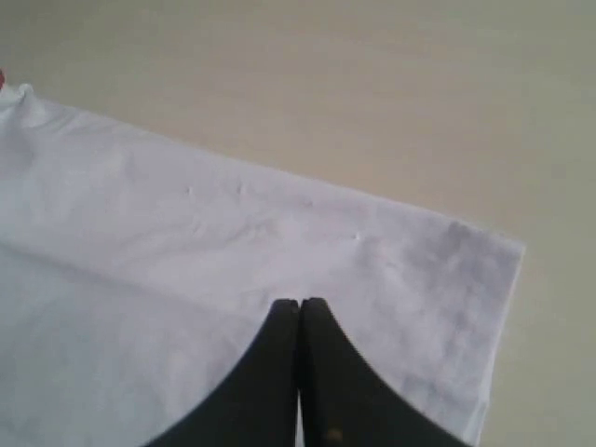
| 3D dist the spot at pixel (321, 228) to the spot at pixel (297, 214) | 2 centimeters |
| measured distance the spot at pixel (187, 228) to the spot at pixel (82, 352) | 9 centimeters |
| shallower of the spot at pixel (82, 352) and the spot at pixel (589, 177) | The spot at pixel (82, 352) |
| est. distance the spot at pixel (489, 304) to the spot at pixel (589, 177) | 11 centimeters |
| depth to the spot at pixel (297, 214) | 29 centimeters |
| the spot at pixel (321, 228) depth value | 29 centimeters |
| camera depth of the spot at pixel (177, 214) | 29 centimeters |
